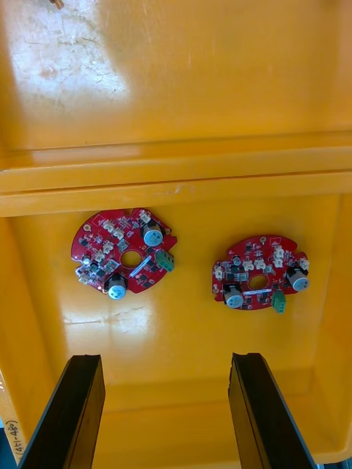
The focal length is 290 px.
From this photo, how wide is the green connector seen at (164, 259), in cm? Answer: 1.9 centimetres
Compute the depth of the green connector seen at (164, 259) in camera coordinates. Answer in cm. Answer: 26.1 centimetres
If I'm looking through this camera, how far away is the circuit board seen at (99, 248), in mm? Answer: 257 millimetres
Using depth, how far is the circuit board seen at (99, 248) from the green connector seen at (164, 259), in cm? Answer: 5.9 centimetres
